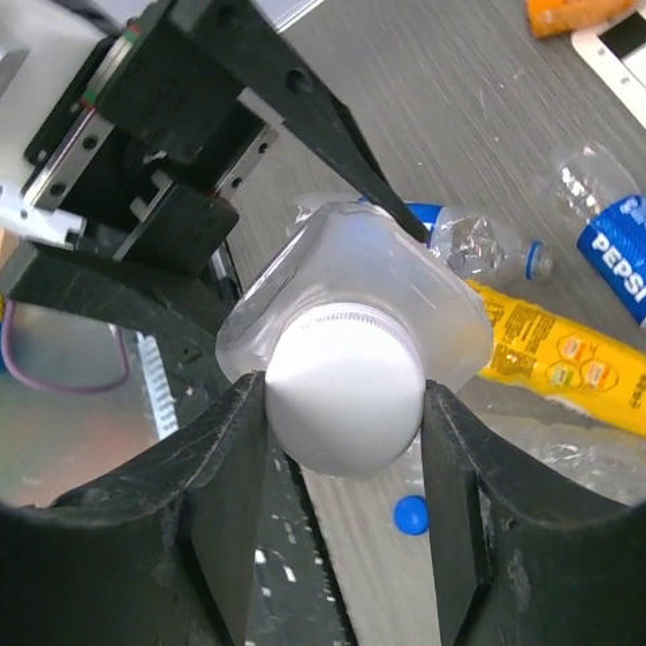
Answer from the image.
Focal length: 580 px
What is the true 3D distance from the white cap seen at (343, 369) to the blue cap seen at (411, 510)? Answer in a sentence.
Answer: The estimated distance from the blue cap seen at (411, 510) to the white cap seen at (343, 369) is 34.6 centimeters.
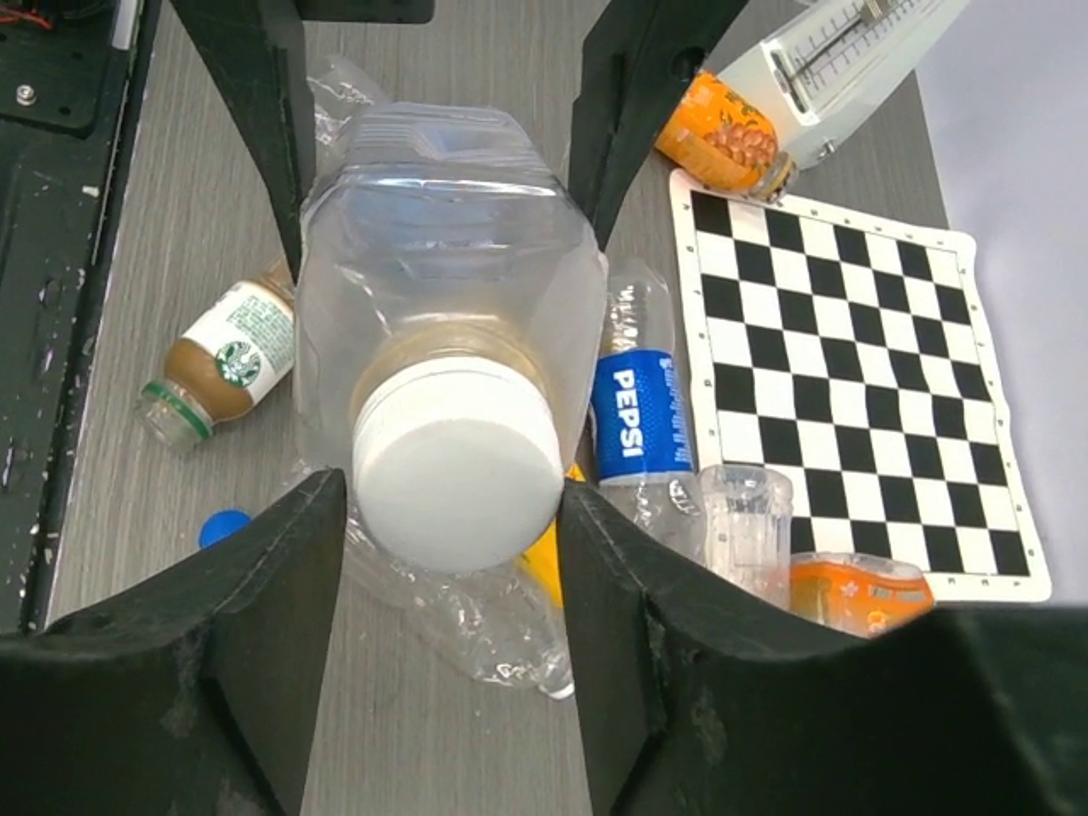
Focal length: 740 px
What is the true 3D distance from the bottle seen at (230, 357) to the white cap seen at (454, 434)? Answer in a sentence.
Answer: The estimated distance from the white cap seen at (454, 434) to the bottle seen at (230, 357) is 26.7 centimeters.
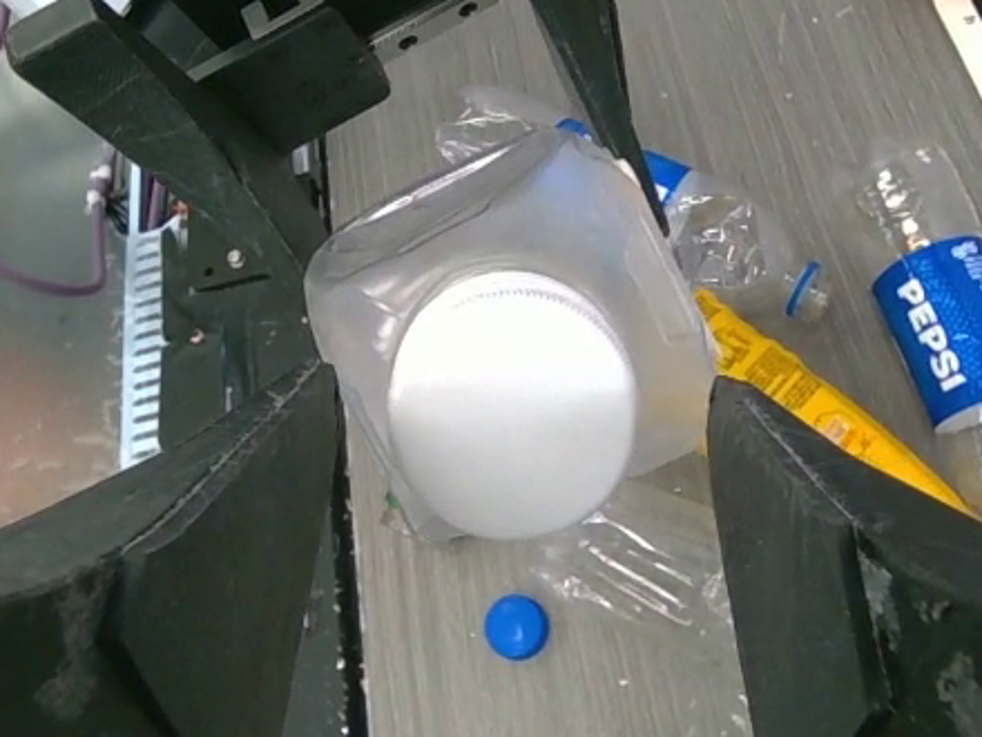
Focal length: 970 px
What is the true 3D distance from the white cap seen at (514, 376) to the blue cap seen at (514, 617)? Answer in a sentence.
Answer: The estimated distance from the blue cap seen at (514, 617) to the white cap seen at (514, 376) is 35.1 centimeters.
